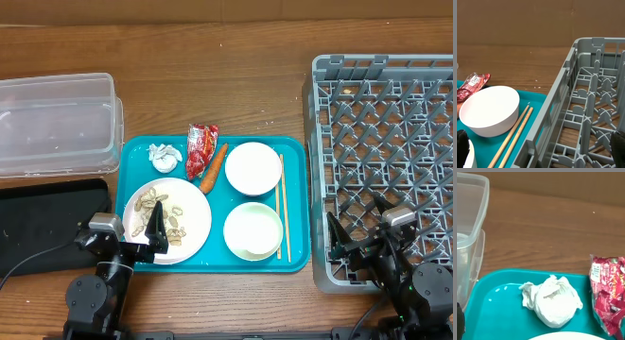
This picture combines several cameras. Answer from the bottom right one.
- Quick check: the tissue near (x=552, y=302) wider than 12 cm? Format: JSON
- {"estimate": false}
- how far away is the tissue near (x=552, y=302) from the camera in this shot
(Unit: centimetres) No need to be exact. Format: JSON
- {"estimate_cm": 28}
